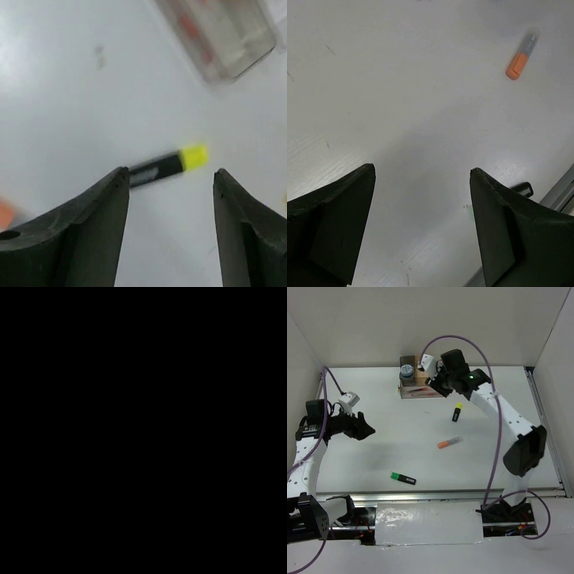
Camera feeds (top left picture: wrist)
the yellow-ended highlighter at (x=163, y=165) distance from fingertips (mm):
251
